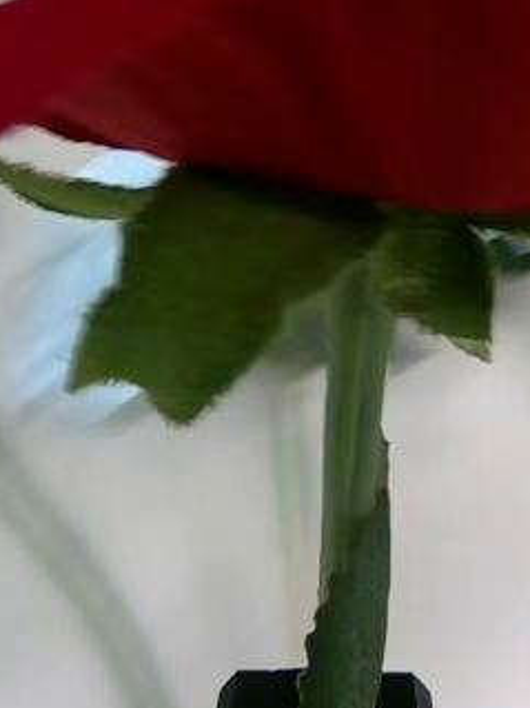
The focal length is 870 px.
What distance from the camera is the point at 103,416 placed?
347mm

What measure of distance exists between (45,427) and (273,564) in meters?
0.109

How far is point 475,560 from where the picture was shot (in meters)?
0.415

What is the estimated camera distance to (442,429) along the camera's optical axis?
0.419m

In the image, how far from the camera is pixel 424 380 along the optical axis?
41.9 centimetres

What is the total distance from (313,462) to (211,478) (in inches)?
1.91

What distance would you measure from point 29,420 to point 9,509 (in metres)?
0.032

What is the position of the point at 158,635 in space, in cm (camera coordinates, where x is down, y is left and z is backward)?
(10.5, 3.9, -34.4)

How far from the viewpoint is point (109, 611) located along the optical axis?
33.7cm

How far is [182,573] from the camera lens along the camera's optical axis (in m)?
0.352

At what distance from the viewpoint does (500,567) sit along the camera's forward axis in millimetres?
421

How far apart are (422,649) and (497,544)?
0.209 feet

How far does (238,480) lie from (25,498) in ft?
0.279

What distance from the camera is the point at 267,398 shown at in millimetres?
381

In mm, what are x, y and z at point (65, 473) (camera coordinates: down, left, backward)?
(44, 74, -338)

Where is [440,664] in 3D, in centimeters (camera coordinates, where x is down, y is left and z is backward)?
(13.7, -7.8, -39.7)

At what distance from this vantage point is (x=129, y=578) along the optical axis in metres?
0.342

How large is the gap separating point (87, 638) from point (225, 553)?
60 millimetres
